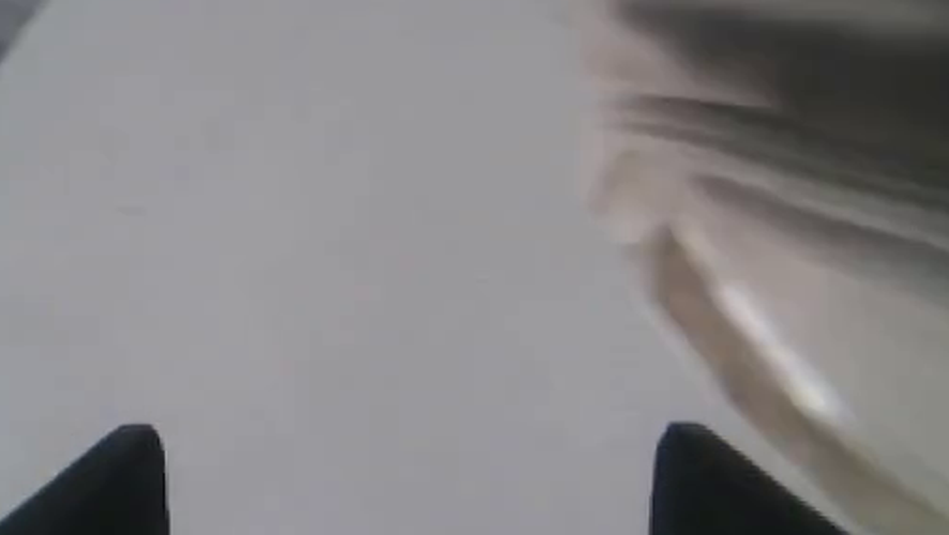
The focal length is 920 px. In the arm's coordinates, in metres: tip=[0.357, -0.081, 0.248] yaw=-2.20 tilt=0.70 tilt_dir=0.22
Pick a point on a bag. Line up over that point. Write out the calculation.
Bag: at (794, 117)
Spot straight below the gripper: (768, 382)
Offset right in the picture: about 0.017 m
Offset up in the picture: about 0.083 m
Picture right, in the arm's axes = (cos(yaw), sin(yaw)) = (cos(-2.20), sin(-2.20)) = (-0.589, -0.808)
Picture up, in the arm's axes = (-sin(yaw), cos(yaw)) = (0.808, -0.589)
Move = offset right * picture right + offset up * picture up = 0.017 * (-0.589, -0.808) + 0.083 * (0.808, -0.589) = (0.057, -0.063) m
Target = tip + move = (0.357, -0.081) + (0.057, -0.063) = (0.414, -0.144) m
Length of the move = sqrt(0.057^2 + (-0.063)^2) = 0.085 m
Lined up to begin with (within 0.02 m)? 0.085 >= 0.02, so no
